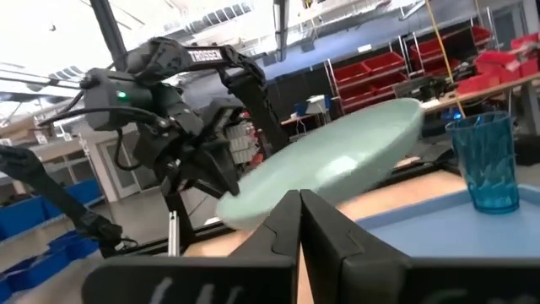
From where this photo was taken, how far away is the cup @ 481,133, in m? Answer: 0.431
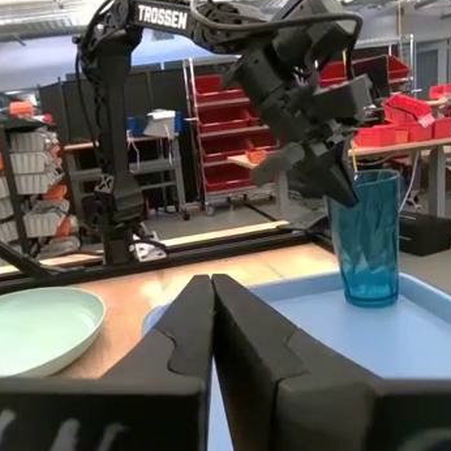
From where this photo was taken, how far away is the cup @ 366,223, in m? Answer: 0.498
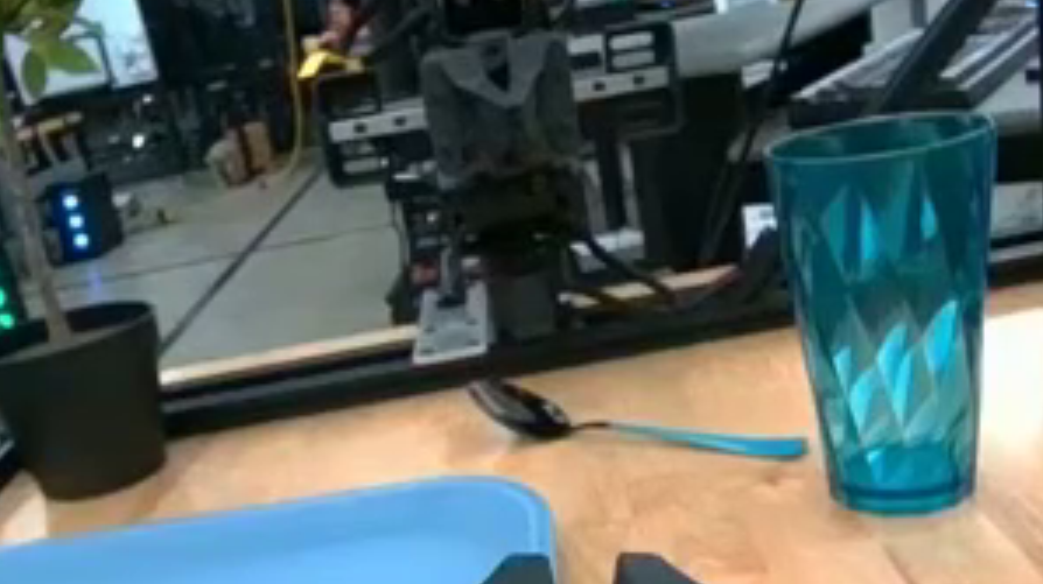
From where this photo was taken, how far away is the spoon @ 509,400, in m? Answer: 0.653
